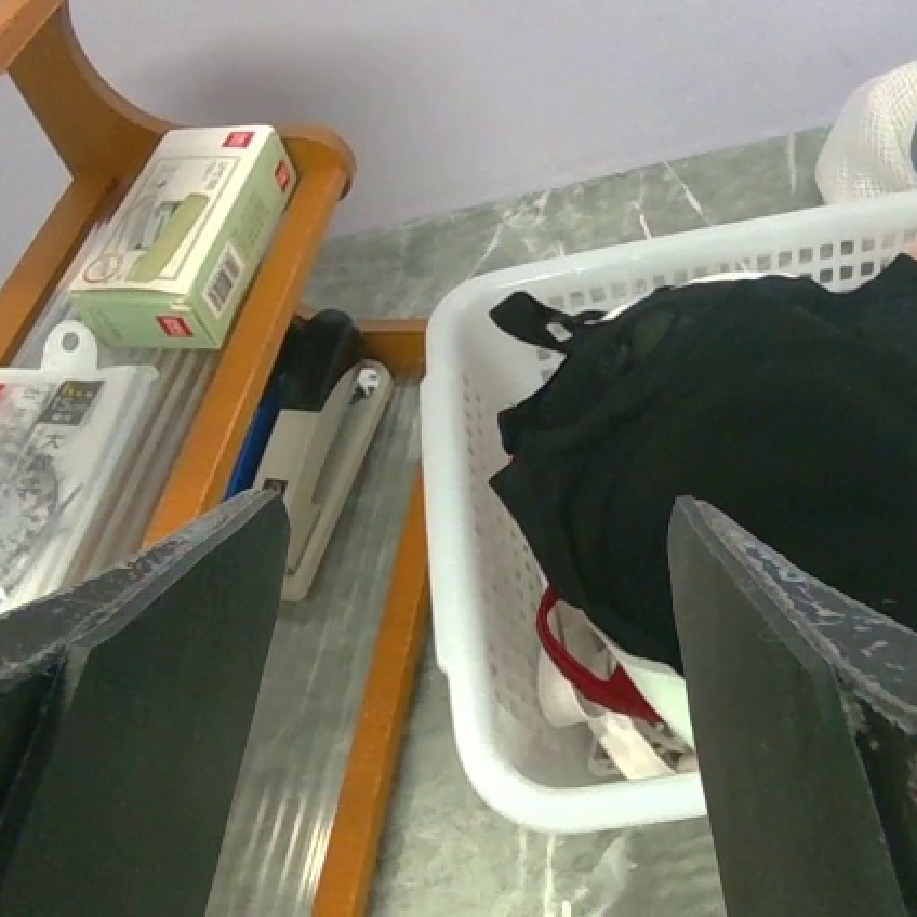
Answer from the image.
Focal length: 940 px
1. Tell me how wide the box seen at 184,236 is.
6.5cm
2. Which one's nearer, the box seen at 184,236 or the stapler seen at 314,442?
the box
